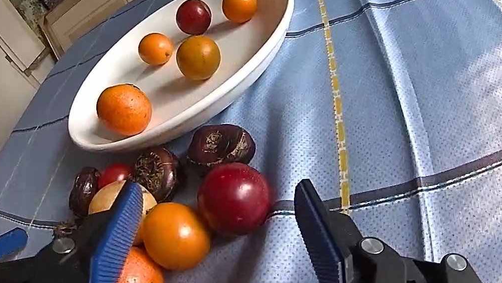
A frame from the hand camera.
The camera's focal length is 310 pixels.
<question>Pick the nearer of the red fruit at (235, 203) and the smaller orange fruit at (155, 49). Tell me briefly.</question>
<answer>The red fruit, it seems.</answer>
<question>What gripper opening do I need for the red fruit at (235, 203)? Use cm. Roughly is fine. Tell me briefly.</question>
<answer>4 cm, roughly.</answer>
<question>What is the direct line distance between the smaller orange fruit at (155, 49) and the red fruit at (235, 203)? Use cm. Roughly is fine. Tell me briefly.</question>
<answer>roughly 22 cm</answer>
